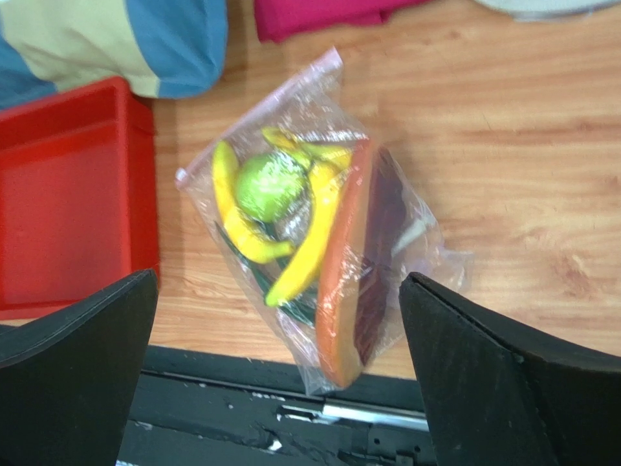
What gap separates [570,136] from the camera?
0.423 meters

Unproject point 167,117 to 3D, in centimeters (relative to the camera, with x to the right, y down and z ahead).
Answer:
(-19.8, -16.0, 56.0)

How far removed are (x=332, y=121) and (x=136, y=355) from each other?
0.359 meters

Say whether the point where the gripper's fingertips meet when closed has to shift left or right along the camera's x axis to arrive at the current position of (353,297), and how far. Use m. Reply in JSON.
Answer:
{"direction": "right", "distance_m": 0.052}

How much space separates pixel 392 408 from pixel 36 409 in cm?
43.5

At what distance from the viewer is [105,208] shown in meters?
0.577

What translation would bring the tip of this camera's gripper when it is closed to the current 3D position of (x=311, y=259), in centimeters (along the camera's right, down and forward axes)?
(1.3, 0.9, 26.2)

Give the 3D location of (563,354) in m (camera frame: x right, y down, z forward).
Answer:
(0.045, 0.022, 0.078)

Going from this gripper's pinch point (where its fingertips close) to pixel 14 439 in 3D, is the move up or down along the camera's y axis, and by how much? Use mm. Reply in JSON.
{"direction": "down", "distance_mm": 19}

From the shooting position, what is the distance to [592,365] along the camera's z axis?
0.229ft

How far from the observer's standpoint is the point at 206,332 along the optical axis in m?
0.518

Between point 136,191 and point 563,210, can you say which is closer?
point 563,210

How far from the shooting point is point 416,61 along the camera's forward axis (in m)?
0.470

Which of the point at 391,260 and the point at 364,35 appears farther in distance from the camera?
the point at 364,35

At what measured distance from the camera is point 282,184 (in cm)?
42.9

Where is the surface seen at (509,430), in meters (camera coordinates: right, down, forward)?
(0.038, 0.037, 0.082)

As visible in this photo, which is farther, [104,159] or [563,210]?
[104,159]

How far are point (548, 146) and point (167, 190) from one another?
44.6cm

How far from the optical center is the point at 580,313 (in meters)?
0.409

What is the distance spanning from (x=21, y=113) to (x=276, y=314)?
466 millimetres

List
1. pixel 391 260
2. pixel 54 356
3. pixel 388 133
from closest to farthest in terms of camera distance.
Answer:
pixel 54 356, pixel 391 260, pixel 388 133

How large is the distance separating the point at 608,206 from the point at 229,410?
17.86 inches

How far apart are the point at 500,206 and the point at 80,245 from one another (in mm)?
552

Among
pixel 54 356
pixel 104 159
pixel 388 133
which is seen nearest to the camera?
pixel 54 356

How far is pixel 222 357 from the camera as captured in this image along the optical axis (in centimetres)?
51.2

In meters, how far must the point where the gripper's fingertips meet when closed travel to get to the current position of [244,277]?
0.330

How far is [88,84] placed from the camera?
517mm
